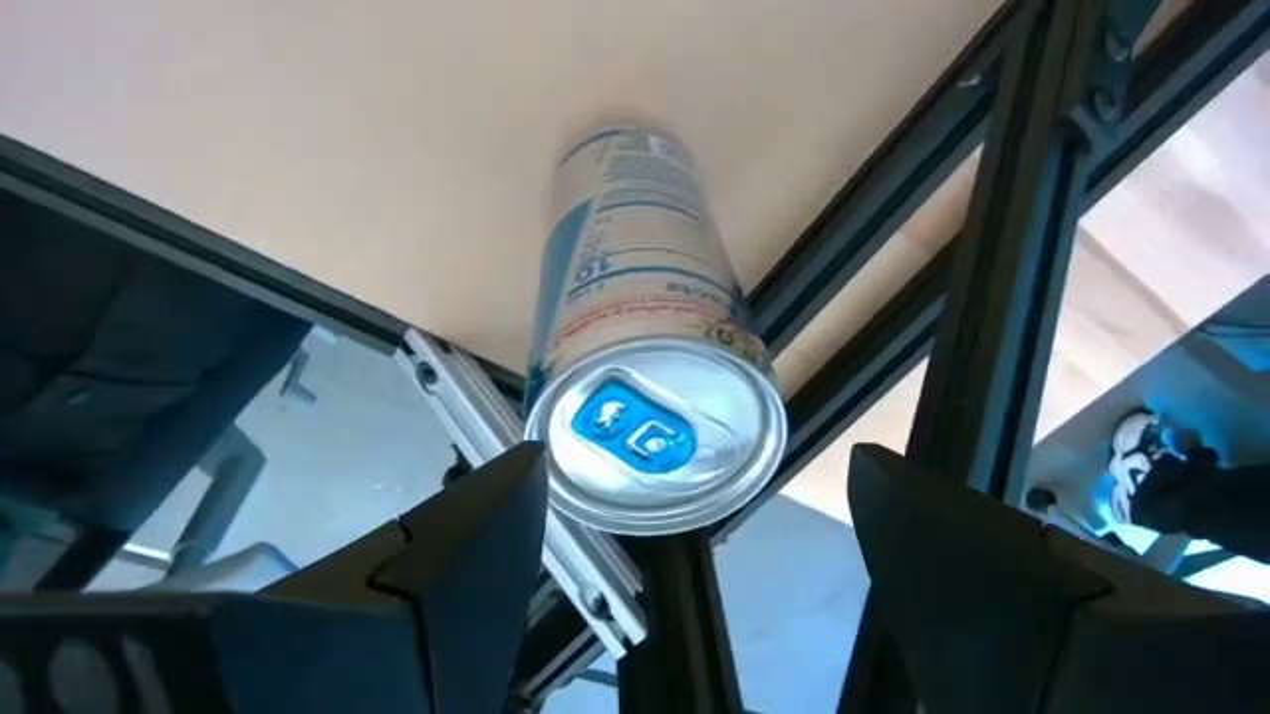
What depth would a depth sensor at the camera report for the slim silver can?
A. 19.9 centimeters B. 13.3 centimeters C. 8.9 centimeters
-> B
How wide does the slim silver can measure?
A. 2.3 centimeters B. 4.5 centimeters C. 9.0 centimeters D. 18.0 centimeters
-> B
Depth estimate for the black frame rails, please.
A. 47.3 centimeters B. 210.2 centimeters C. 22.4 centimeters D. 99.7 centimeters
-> C
